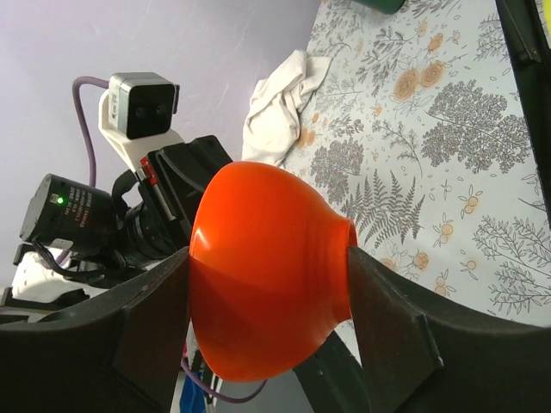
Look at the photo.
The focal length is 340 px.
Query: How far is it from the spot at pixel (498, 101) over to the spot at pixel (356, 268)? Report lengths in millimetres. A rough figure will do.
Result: Roughly 273 millimetres.
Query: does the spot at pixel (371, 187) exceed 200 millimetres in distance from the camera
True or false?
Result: True.
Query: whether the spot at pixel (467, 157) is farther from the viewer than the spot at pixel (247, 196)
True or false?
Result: True.
